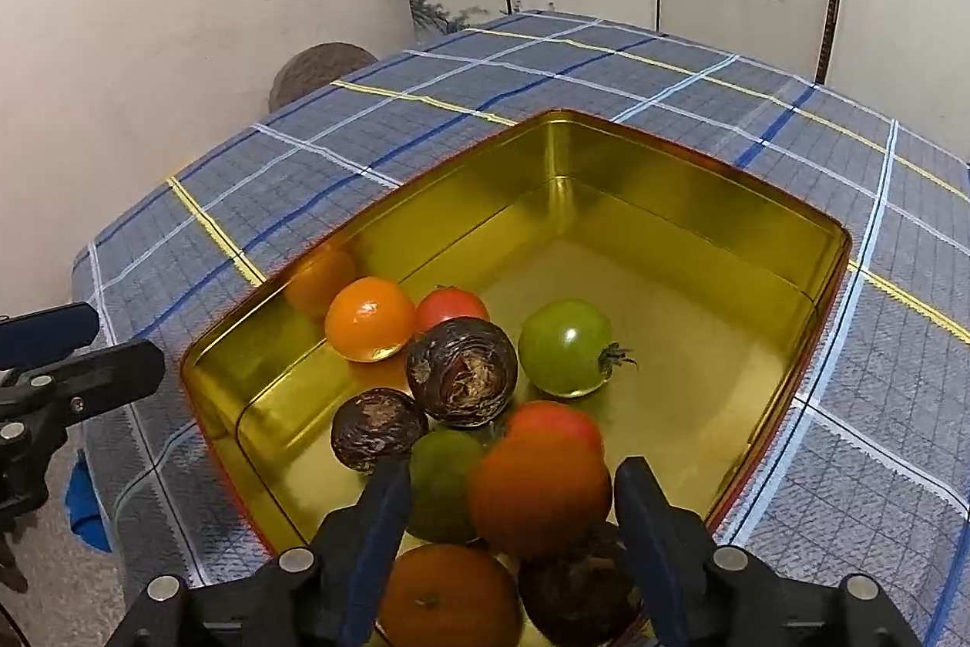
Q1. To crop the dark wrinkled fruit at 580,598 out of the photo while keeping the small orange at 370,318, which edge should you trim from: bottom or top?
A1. Bottom

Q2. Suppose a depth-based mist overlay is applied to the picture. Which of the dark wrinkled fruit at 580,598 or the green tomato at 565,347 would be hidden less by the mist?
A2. The dark wrinkled fruit

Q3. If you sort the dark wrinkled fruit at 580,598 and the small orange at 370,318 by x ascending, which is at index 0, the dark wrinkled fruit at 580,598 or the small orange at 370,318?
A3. The small orange

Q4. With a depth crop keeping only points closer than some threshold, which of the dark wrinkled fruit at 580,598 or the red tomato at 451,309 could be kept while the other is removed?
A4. The dark wrinkled fruit

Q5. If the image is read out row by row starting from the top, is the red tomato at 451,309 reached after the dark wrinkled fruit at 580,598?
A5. No

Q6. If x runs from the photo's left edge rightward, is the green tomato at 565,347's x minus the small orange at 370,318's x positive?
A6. Yes

